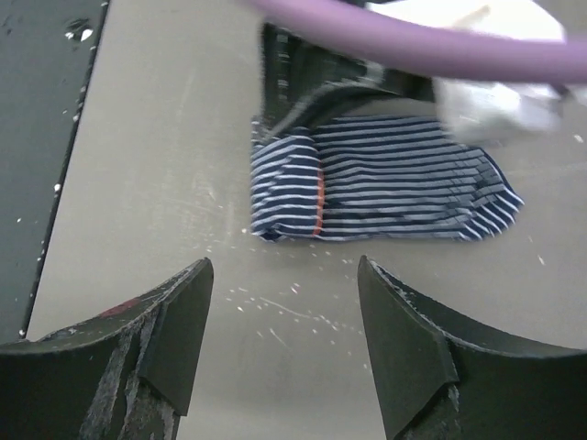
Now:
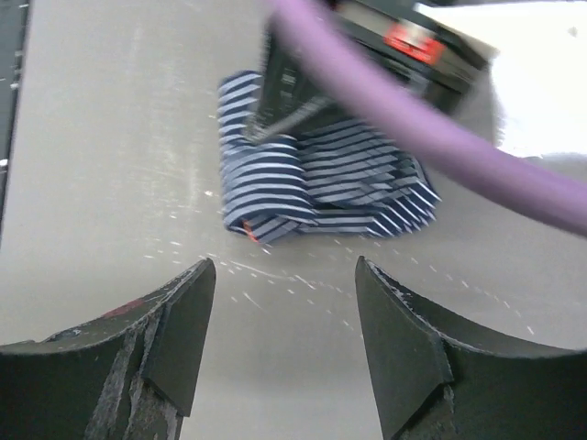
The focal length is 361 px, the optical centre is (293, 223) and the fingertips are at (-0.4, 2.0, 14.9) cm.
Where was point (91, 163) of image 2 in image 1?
[136, 194]
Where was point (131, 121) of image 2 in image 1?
[177, 158]
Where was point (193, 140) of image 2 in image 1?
[234, 180]
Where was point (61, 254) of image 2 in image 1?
[101, 278]
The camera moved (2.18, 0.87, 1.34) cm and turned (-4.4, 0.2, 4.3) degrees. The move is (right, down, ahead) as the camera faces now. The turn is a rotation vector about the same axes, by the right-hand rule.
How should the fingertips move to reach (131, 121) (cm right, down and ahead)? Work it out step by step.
Same point in image 1: (177, 158)
Lens distortion: small
With the camera's turn undone = (177, 158) rotated by (4.4, -0.2, -4.3) degrees = (168, 138)
Shift in x = 168 - 131 = 37 px
Pixels from centre = 168 - 293 = -125 px
Depth = (focal length × move right - pixels from centre × move ahead) / shift = (361 × 2.18 - (-125) × 1.34) / 37 = (786.98 - (-167.5)) / 37 = 954.48 / 37 = 25.8 cm
Right of the camera ≈ -11.7 cm
Down from the camera ≈ -7.4 cm
From the fingertips = (right, down, depth) - fingertips = (-11.7, -7.4, 25.8) - (-0.4, 2.0, 14.9) = (-11.3, -9.4, 10.9) cm
Between the fingers? no
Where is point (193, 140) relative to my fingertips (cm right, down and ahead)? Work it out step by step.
Same point in image 1: (234, 180)
Lens distortion: small
With the camera's turn undone = (234, 180) rotated by (4.4, -0.2, -4.3) degrees = (228, 156)
Shift in x = 228 - 193 = 35 px
Pixels from centre = 228 - 293 = -65 px
Depth = (focal length × move right - pixels from centre × move ahead) / shift = (361 × 2.18 - (-65) × 1.34) / 35 = (786.98 - (-87.1)) / 35 = 874.08 / 35 = 25.0 cm
Right of the camera = (x - centre x) × depth / focal length = (193 - 293) × 25.0 / 361 = -6.9 cm
Down from the camera = (y - centre y) × depth / focal length = (140 - 223) × 25.0 / 361 = -5.7 cm
From the fingertips = (right, down, depth) - fingertips = (-6.9, -5.7, 25.0) - (-0.4, 2.0, 14.9) = (-6.5, -7.7, 10.1) cm
Between the fingers? no
